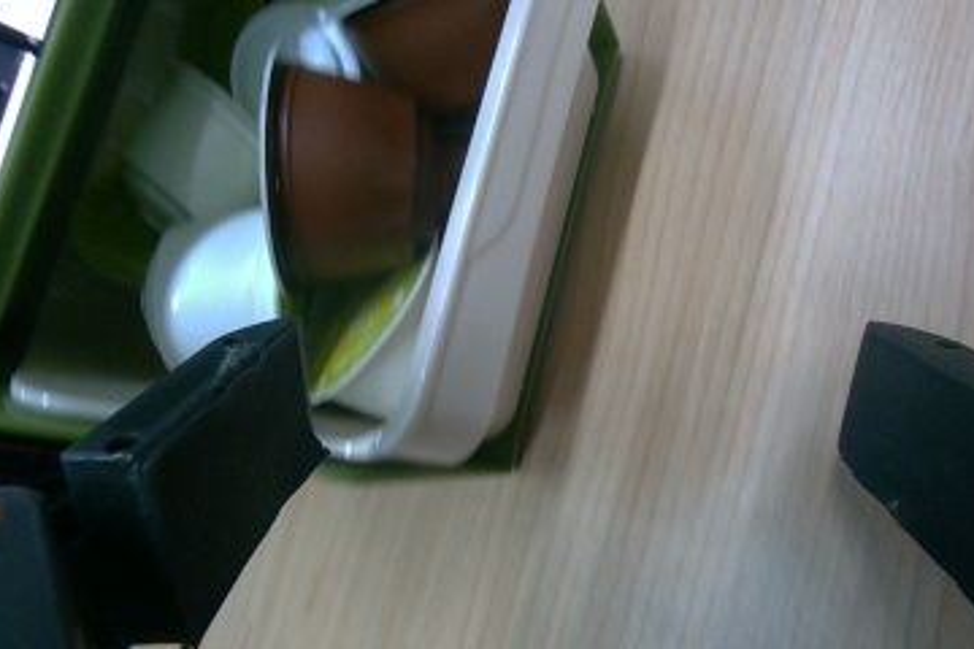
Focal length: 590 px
The estimated distance from the brown pod at (361, 193) to the box at (523, 171) is 3.5 cm.
From the image, the width of the brown pod at (361, 193) is estimated at 3.8 cm.
